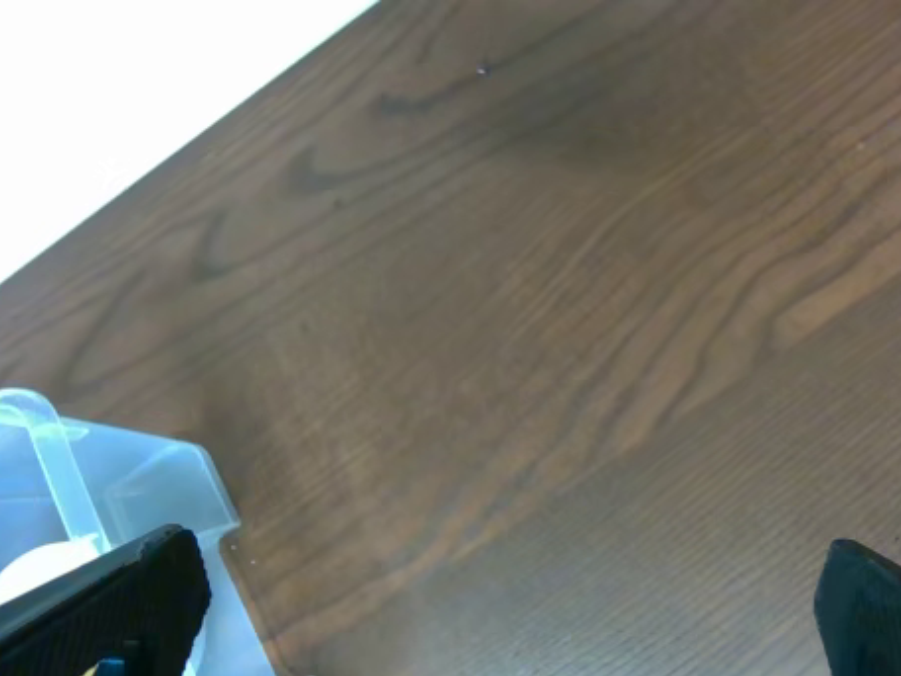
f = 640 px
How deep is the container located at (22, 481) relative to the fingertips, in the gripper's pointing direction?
Approx. 22.5 cm

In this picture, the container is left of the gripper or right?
Left

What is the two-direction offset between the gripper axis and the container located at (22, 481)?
Left: 27.5 cm / down: 14.6 cm

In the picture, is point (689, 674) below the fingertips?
Yes

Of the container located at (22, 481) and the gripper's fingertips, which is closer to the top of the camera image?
The container located at (22, 481)

